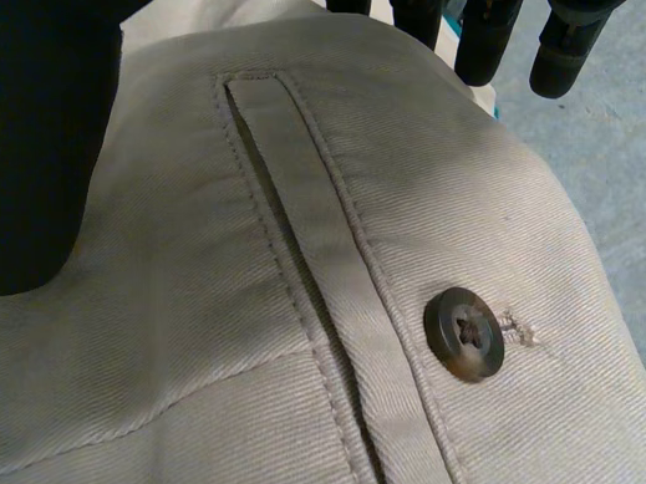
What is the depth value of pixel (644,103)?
About 62.2 cm.
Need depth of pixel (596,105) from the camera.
I'd estimate 66.1 cm.
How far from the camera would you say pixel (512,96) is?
It's about 74.9 cm away.
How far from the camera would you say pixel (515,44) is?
Estimated at 75.8 cm.
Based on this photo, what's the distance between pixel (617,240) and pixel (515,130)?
Estimated: 22.2 cm.
